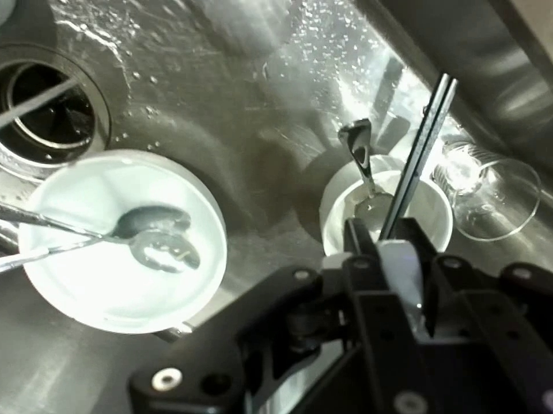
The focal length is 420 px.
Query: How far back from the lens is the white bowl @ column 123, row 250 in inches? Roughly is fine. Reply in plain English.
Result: The white bowl @ column 123, row 250 sits about 15 inches away.
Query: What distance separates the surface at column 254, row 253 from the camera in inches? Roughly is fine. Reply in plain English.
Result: I'd say 18 inches.
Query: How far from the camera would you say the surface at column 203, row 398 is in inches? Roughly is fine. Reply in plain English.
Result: Approximately 3 inches.
